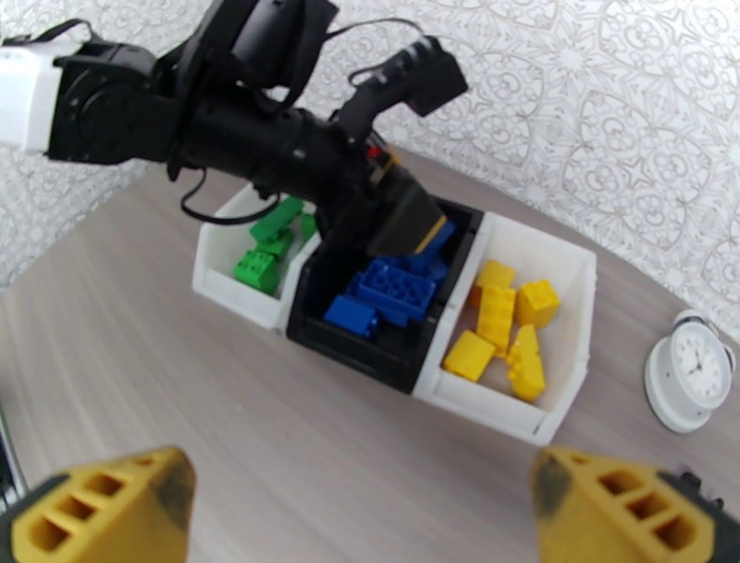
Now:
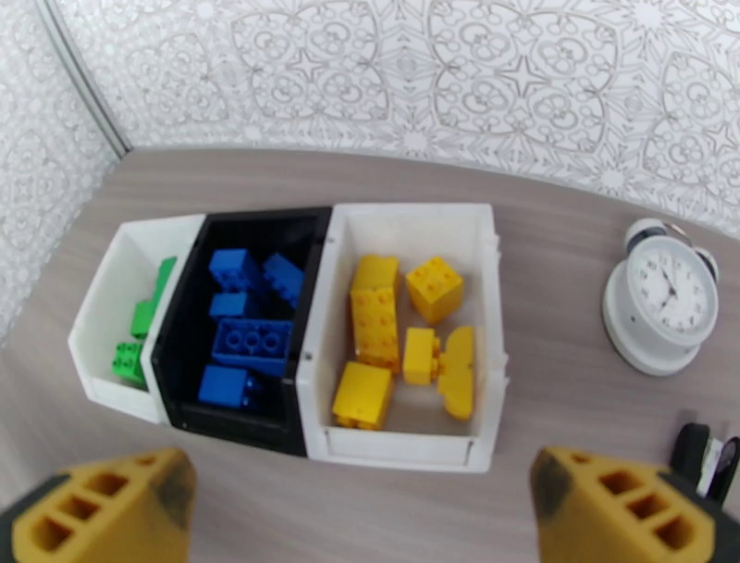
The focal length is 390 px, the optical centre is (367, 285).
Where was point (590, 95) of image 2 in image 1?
[679, 205]
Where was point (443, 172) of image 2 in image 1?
[553, 225]
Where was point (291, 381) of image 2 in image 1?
[435, 320]
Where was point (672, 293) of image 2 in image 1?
[698, 367]
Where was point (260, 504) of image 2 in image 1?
[340, 428]
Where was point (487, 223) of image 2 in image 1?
[592, 265]
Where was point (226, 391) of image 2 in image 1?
[352, 320]
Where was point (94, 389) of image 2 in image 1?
[206, 280]
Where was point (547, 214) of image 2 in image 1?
[621, 284]
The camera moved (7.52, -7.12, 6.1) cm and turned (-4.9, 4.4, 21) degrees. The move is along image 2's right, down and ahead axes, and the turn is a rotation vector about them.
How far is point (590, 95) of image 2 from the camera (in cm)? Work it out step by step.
Match in image 1: (679, 205)
Lens distortion: too large to triangulate
Estimated depth: about 30.0 cm
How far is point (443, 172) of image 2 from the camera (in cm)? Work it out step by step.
Match in image 1: (553, 225)
Lens distortion: too large to triangulate
Estimated depth: about 41.0 cm
